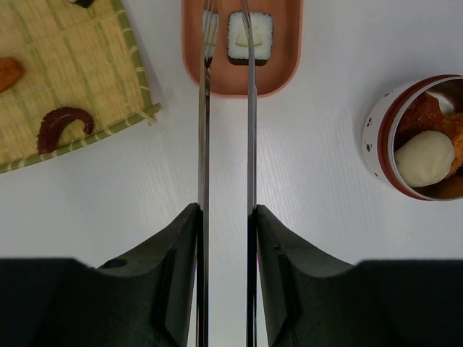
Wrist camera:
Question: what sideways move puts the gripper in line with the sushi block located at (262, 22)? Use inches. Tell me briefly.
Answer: From here, 1.1 inches right.

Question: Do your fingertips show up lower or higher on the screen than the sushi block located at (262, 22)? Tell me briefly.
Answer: In the image, the fingertips appear lower than the sushi block located at (262, 22).

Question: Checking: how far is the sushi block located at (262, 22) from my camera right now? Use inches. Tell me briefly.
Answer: Roughly 9.8 inches.

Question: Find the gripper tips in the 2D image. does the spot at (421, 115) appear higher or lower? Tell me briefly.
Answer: The spot at (421, 115) is higher in the 2D image.

